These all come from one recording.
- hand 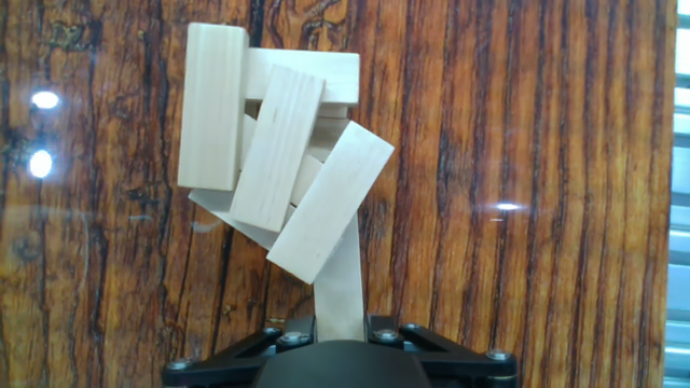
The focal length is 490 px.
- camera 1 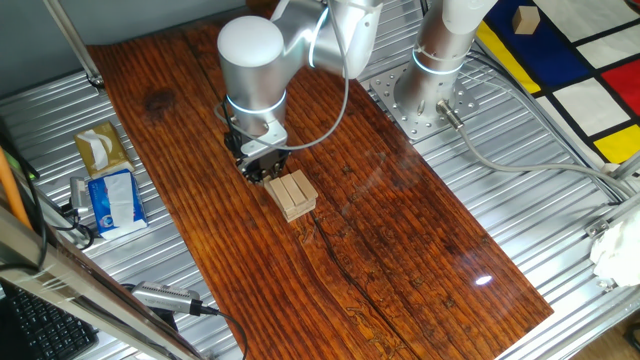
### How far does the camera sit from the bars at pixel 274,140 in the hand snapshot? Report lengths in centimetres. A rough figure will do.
23 cm

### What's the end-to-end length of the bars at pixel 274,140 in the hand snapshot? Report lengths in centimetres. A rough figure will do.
8 cm

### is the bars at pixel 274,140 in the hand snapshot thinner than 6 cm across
yes

